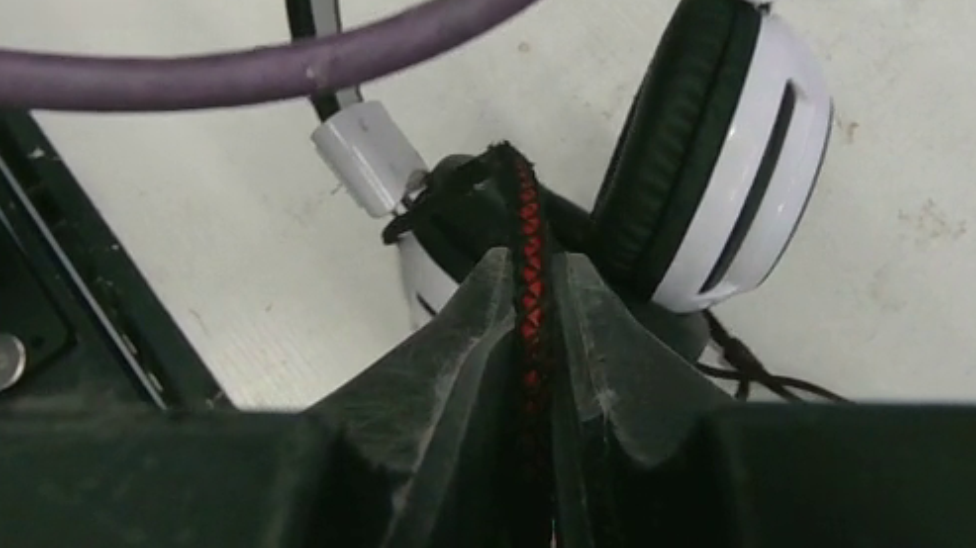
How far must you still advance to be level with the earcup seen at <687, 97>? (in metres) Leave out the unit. 0.078
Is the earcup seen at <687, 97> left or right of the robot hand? right
